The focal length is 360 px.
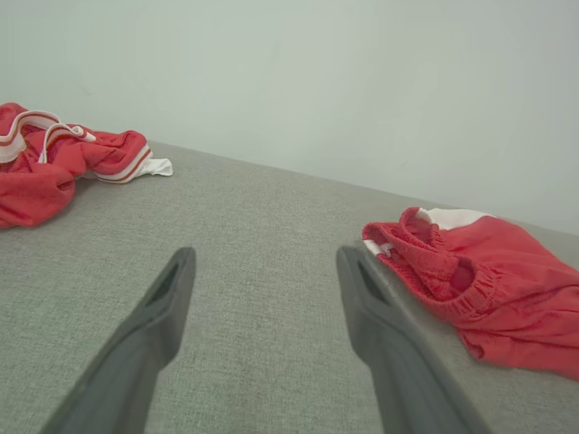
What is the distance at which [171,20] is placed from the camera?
55.2 cm

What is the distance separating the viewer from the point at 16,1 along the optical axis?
0.52 meters

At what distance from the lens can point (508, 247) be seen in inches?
12.74

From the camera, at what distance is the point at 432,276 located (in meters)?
0.27

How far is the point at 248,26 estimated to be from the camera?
0.56 m

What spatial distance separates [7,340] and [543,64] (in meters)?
0.77

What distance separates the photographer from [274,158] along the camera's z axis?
0.66m

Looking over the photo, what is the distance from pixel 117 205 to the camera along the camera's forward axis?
300mm

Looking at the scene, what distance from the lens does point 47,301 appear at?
0.20 m

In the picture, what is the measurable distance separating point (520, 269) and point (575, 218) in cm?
60.6

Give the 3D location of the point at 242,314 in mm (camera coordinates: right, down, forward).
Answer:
(-31, 65, 228)

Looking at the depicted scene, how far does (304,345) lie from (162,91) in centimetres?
52.6

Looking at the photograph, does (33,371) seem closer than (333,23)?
Yes

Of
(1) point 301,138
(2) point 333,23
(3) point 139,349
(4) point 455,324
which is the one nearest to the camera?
(3) point 139,349

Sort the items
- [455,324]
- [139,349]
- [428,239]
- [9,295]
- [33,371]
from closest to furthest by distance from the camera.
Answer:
1. [139,349]
2. [33,371]
3. [9,295]
4. [455,324]
5. [428,239]

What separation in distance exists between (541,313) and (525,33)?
1.695ft

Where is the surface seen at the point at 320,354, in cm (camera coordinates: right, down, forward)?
(1.9, 8.7, 21.7)

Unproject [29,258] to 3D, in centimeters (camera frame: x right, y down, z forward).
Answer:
(-17.9, 2.8, 22.4)

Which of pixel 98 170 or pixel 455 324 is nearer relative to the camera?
pixel 455 324

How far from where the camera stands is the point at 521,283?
0.26m

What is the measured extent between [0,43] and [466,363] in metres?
0.77

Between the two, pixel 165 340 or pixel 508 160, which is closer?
pixel 165 340

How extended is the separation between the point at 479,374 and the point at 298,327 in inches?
4.96
